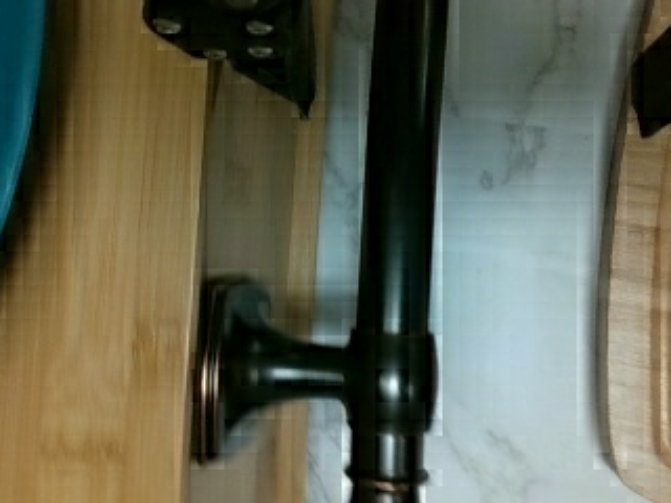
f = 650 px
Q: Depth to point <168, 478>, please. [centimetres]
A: 15.1 cm.
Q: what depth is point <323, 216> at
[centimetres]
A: 27.9 cm.
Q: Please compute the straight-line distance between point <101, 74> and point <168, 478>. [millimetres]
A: 98 mm.
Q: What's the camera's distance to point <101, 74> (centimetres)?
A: 15.8 cm.
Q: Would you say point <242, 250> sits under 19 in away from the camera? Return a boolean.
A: True
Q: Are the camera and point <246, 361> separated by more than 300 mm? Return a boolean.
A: False
